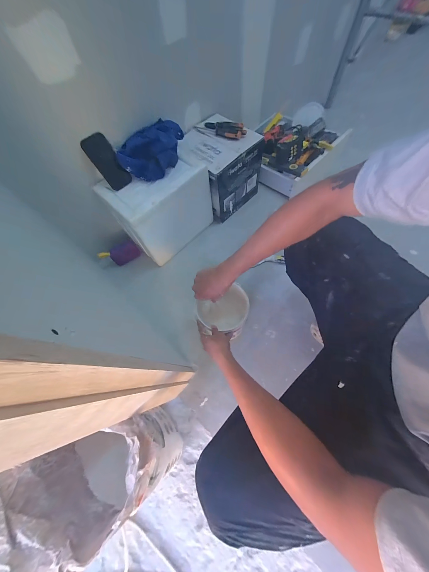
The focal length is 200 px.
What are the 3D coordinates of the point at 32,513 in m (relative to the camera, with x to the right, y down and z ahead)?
(-0.328, 0.410, 0.360)

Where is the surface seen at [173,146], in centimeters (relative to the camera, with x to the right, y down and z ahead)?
(-14.7, -49.4, 70.8)

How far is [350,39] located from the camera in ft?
2.994

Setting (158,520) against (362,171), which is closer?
(362,171)

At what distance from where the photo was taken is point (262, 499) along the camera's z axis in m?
0.322

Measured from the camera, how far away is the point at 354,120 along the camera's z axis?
1.091m

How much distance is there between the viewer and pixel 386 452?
0.323 m

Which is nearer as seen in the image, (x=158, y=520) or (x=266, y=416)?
(x=266, y=416)

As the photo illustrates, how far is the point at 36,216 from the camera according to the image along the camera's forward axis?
0.757 m

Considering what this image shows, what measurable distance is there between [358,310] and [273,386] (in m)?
0.412

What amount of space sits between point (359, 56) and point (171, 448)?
1872mm

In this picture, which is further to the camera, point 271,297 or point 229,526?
point 271,297

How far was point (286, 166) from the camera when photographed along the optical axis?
927 millimetres

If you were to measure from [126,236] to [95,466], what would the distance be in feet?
2.758

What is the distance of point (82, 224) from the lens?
857mm

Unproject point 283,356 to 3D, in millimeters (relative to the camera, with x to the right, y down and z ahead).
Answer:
(258, 264, 746)

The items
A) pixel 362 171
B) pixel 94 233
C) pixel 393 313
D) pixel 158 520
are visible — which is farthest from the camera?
pixel 94 233

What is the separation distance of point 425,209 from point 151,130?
751 mm

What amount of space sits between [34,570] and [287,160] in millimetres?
1307

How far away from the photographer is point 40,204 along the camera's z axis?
746 mm

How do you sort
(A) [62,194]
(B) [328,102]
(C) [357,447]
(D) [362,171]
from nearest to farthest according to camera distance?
(D) [362,171] → (C) [357,447] → (A) [62,194] → (B) [328,102]

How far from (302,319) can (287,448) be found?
1.801 ft

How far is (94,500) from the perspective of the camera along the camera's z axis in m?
0.475
